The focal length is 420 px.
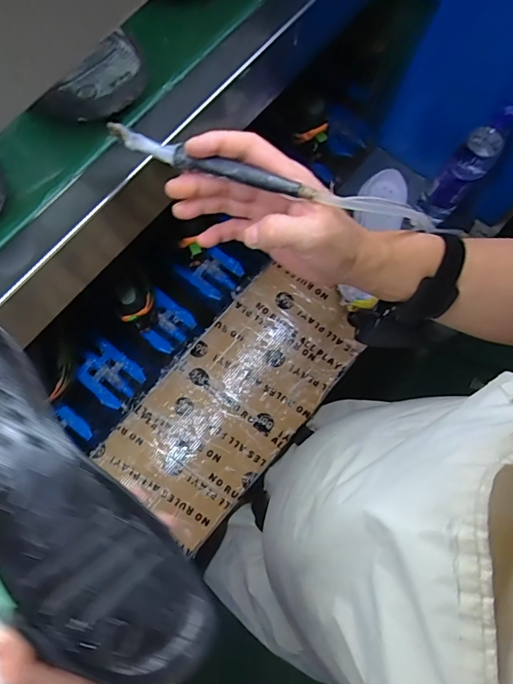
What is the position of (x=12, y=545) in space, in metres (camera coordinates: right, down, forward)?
(-0.150, 0.125, 0.228)

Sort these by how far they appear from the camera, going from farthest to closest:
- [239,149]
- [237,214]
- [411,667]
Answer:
[237,214]
[239,149]
[411,667]

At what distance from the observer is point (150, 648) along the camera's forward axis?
0.23 meters

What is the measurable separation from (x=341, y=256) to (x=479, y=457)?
0.593 feet

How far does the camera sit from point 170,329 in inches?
32.58

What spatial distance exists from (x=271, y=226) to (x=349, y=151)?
0.82m

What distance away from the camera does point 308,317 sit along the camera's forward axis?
2.734ft

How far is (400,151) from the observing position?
111.6 cm

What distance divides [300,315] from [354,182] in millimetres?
428

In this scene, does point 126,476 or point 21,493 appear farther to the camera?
point 126,476

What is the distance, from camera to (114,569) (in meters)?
0.25

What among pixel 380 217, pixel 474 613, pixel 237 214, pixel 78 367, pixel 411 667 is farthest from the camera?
pixel 380 217

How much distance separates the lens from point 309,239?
335 mm

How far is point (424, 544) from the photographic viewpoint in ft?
0.73

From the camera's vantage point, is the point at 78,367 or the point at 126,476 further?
the point at 78,367

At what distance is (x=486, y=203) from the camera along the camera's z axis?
0.91 metres

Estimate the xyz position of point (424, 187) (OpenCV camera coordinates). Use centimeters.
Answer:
(33.2, -30.1, 98.2)

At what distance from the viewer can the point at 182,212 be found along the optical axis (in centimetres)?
37.8

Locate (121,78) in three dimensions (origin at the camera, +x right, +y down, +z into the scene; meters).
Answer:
(-0.127, -0.236, 0.420)

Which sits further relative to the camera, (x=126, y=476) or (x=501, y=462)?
(x=126, y=476)

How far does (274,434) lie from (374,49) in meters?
0.76

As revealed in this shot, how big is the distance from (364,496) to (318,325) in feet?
1.83

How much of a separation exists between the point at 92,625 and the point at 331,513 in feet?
0.62
